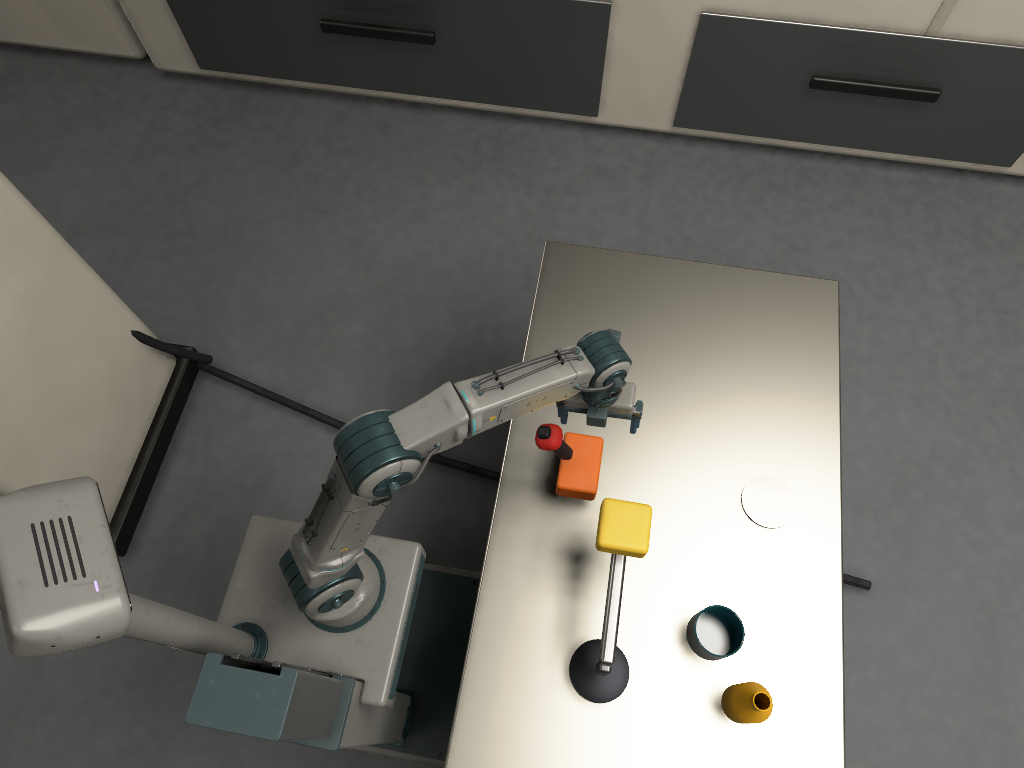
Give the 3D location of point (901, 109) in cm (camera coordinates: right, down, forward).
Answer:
(142.0, -100.0, 267.0)

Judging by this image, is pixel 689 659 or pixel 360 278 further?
pixel 360 278

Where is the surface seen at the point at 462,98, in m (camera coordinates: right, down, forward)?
(-0.202, -1.167, 2.994)

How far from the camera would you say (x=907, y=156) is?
113.42 inches

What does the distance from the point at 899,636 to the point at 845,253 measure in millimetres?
1378

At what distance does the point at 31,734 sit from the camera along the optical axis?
6.904 feet

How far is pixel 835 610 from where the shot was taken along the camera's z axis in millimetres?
1403

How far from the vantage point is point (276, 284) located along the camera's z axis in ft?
8.994

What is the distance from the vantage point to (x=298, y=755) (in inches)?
81.56

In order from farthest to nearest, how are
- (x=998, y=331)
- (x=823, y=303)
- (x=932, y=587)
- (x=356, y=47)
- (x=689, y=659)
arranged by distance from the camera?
(x=356, y=47), (x=998, y=331), (x=932, y=587), (x=823, y=303), (x=689, y=659)

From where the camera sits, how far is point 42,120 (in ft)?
10.194

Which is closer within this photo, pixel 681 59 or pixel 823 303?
pixel 823 303

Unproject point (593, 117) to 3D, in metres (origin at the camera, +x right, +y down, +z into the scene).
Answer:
(0.332, -1.086, 2.985)

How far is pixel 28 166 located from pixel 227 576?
1.983 m

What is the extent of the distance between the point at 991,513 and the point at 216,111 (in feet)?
10.803

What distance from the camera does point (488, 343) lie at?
2.623 meters

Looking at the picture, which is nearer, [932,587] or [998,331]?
[932,587]

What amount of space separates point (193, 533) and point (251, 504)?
197mm

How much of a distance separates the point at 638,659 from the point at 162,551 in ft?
5.406

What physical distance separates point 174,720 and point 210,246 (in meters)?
1.668

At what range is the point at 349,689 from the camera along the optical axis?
1244 millimetres

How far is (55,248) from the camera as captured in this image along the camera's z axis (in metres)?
1.865

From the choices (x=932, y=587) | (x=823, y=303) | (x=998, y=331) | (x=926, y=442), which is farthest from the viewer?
(x=998, y=331)
